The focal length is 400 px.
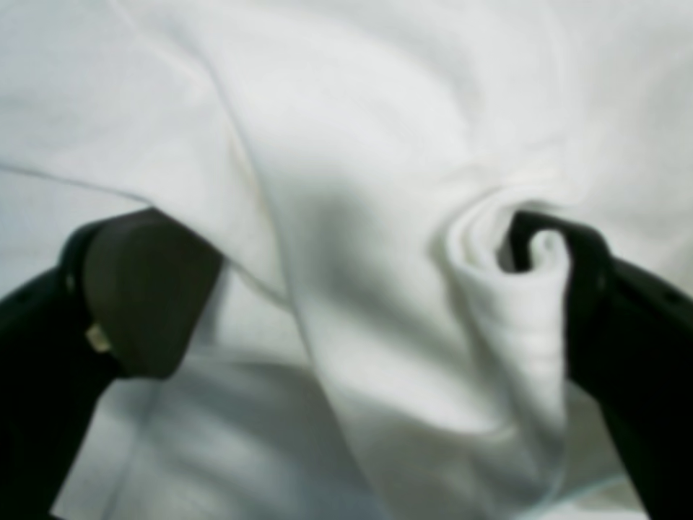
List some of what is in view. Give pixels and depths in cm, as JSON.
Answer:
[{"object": "T-shirt", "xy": [355, 144], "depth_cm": 9.4}]

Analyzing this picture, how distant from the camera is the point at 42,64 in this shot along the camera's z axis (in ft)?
0.48

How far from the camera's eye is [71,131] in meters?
0.14

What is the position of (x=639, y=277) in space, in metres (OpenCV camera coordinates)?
(0.048, 0.003, 0.064)

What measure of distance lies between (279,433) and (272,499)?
0.02 m

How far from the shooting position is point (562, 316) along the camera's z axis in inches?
2.76

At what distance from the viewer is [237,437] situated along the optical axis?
143 mm

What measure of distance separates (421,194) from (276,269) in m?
0.04

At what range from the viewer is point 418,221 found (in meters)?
0.09

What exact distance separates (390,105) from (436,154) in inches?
0.64

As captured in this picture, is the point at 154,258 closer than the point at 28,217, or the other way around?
the point at 154,258

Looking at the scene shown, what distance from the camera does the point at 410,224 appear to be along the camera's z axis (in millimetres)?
90

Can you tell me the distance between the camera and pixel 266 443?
0.467 feet

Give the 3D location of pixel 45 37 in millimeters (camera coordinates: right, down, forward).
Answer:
(-112, -83, 146)

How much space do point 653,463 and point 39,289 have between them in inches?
3.88

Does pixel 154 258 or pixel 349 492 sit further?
pixel 349 492

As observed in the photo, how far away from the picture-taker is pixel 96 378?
0.224 ft

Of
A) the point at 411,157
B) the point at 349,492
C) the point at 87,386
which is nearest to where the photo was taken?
the point at 87,386
